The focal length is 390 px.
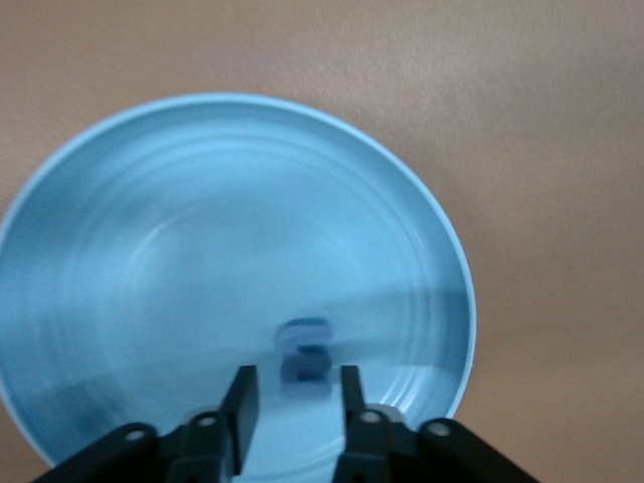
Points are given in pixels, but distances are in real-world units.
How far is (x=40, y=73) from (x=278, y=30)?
0.317 feet

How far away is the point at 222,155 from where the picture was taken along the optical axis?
0.525ft

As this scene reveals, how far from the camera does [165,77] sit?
15.7cm

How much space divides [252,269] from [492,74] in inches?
5.26

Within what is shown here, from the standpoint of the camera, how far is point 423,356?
0.18m

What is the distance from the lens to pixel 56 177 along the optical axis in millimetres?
143

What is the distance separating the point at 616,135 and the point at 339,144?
127 mm

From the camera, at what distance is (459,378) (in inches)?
6.62

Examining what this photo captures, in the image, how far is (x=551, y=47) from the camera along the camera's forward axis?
0.16 meters

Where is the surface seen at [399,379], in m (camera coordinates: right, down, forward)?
(0.036, 0.066, 0.187)

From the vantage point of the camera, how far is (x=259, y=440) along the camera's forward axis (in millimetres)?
193

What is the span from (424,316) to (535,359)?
0.231 ft

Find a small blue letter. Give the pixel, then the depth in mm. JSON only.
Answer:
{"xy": [306, 363], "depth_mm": 178}

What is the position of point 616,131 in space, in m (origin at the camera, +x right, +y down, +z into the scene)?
(0.131, -0.050, 0.172)

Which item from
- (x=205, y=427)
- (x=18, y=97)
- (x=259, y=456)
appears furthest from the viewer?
(x=259, y=456)

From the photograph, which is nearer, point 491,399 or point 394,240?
point 394,240

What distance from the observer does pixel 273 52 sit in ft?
0.52

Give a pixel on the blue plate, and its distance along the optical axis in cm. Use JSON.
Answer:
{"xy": [120, 252], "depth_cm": 16.9}

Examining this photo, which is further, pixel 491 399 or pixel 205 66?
pixel 491 399
